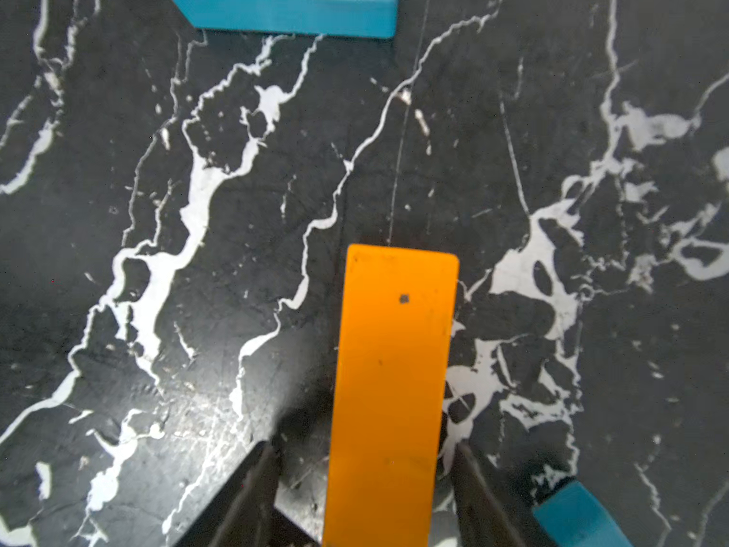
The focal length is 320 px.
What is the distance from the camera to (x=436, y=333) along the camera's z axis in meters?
0.08

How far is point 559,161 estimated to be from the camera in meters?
0.09

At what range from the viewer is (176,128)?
0.10 meters

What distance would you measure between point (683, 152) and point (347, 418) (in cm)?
11.6

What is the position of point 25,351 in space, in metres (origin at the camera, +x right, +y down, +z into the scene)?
(-0.105, 0.022, 0.099)

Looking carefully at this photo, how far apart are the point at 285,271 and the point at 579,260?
3.38 inches

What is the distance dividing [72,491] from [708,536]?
19.4 centimetres

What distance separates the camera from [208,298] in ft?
0.32

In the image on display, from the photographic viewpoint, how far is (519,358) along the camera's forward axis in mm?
95

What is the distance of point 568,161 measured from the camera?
0.09 m

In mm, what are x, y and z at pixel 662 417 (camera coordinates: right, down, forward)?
(88, 39, 94)

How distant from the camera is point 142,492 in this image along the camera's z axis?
0.10m

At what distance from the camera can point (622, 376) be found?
3.70 inches

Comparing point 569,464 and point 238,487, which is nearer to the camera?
point 238,487

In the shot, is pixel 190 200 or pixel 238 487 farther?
pixel 190 200

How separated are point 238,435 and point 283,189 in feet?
0.23

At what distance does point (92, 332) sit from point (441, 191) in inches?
4.45

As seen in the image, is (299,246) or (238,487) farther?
(299,246)

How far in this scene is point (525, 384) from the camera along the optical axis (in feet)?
0.31

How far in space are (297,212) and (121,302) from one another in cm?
6.0

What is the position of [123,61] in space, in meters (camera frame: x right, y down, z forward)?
(-0.071, -0.059, 0.095)
